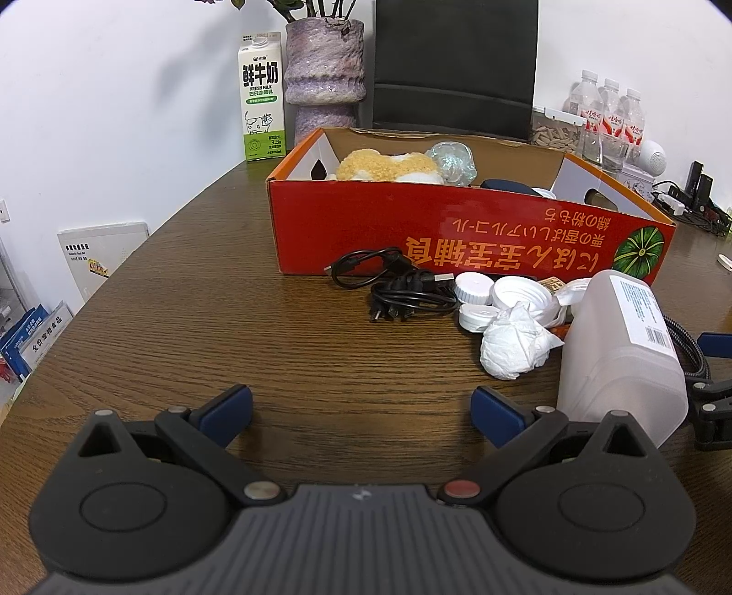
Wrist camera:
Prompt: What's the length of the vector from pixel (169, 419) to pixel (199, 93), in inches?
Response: 28.5

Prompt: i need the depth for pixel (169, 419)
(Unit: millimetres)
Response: 84

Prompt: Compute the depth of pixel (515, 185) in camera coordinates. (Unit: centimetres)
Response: 32.1

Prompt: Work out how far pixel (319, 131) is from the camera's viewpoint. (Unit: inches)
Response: 14.1

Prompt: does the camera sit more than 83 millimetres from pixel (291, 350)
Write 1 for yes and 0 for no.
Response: 1

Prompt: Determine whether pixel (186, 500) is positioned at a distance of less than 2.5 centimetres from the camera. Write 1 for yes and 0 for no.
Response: 0

